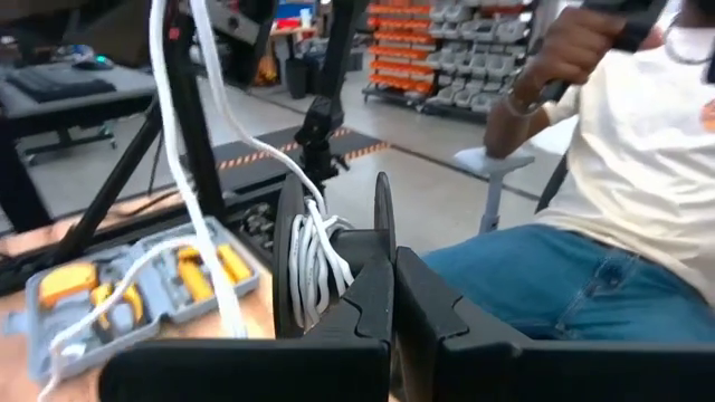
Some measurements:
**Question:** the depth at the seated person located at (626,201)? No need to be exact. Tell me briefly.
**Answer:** The seated person located at (626,201) sits about 0.7 m away.

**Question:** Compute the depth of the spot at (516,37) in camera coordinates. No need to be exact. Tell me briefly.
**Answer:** 2.9 m.

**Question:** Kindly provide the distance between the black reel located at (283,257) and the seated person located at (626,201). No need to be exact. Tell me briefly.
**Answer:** ~0.8 m

